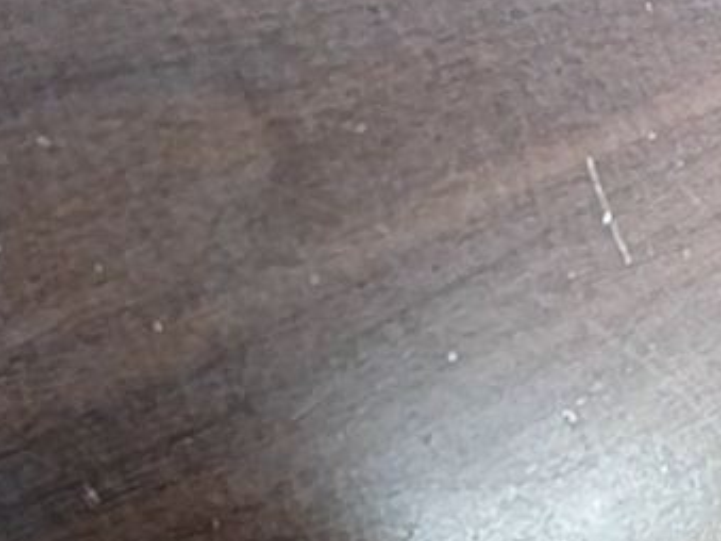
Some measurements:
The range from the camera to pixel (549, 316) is 0.11 m.
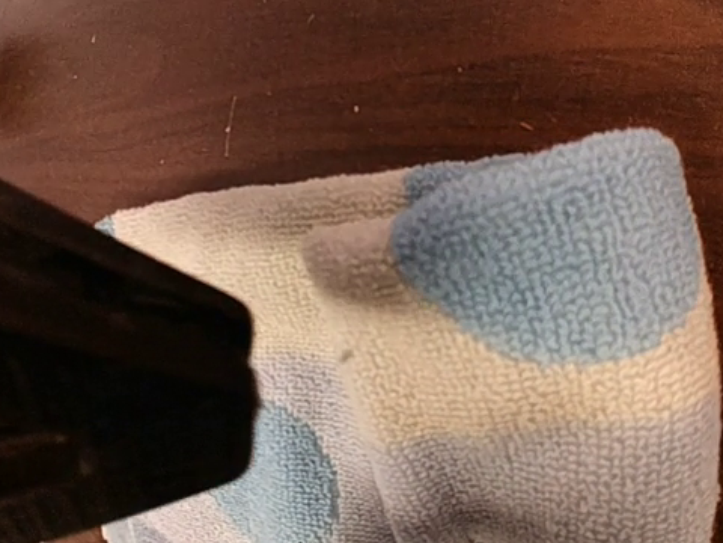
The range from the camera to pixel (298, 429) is 0.11 m.
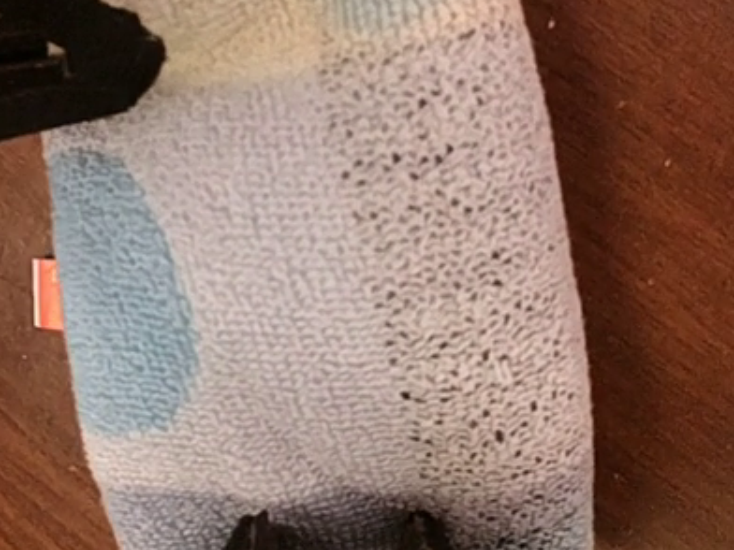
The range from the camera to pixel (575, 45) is 0.10 m.
